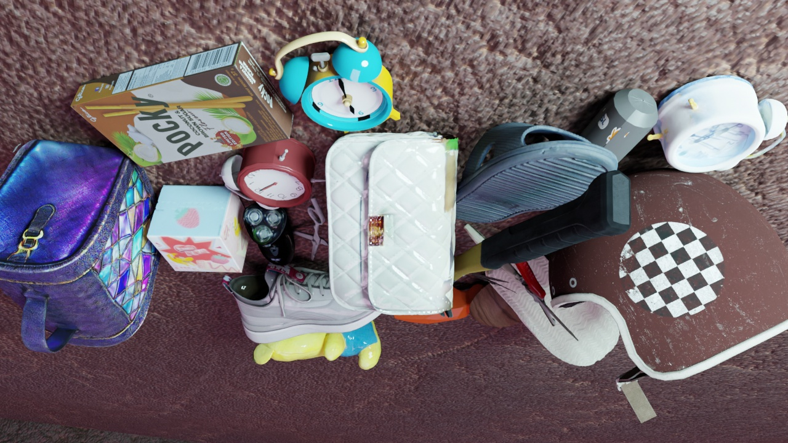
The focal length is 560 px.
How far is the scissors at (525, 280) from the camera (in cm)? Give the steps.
Edges: (467, 224), (576, 340)
True size parallel to the image plane ≈ 19.8 cm
Size in the image = sqrt((576 - 467)^2 + (340 - 224)^2) = 159 px
Distance from the camera = focal length * true size / size in the image = 560 * 19.8 / 159 = 69.7 cm
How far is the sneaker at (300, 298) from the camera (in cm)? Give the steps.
Edges: (244, 331), (378, 312)
True size parallel to the image plane ≈ 20.5 cm
Size in the image = sqrt((378 - 244)^2 + (331 - 312)^2) = 135 px
Distance from the camera = focal length * true size / size in the image = 560 * 20.5 / 135 = 85.0 cm
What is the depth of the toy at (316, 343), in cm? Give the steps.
Edges: (256, 363), (380, 339)
True size parallel to the image plane ≈ 21.6 cm
Size in the image = sqrt((380 - 256)^2 + (363 - 339)^2) = 126 px
Distance from the camera = focal length * true size / size in the image = 560 * 21.6 / 126 = 96.0 cm
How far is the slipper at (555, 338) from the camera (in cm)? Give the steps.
Edges: (506, 265), (605, 356)
True size parallel to the image plane ≈ 19.4 cm
Size in the image = sqrt((605 - 506)^2 + (356 - 265)^2) = 134 px
Distance from the camera = focal length * true size / size in the image = 560 * 19.4 / 134 = 81.1 cm
